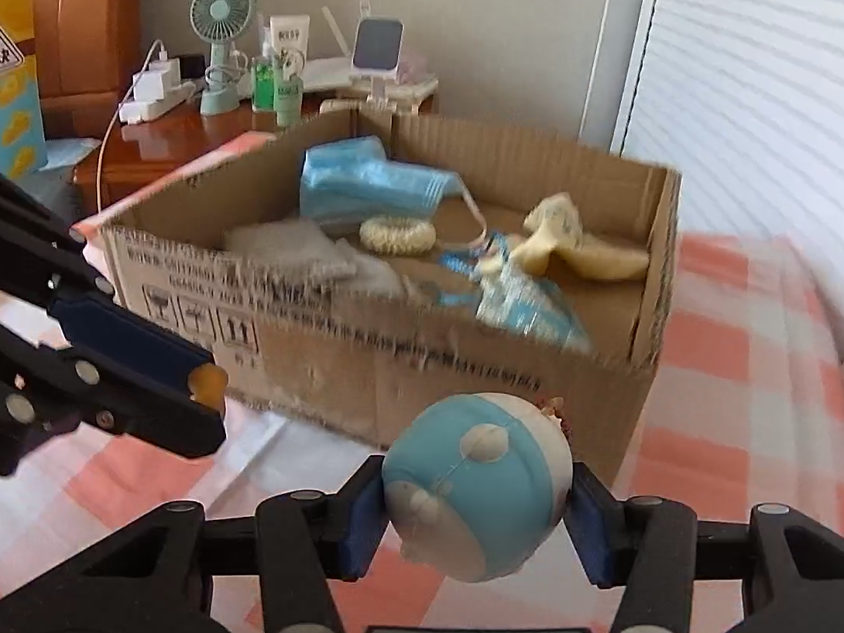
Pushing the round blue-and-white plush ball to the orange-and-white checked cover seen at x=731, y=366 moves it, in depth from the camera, farther
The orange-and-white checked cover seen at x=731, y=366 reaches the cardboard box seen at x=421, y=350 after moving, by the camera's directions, 17 cm left, 1 cm up and 11 cm back.
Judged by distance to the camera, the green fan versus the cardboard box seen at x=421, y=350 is farther.
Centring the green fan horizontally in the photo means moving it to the right.
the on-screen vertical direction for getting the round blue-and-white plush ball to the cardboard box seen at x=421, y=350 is up
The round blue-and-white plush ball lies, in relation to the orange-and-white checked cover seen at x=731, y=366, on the left side of it in the image.
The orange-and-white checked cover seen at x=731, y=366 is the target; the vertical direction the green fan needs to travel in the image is down.
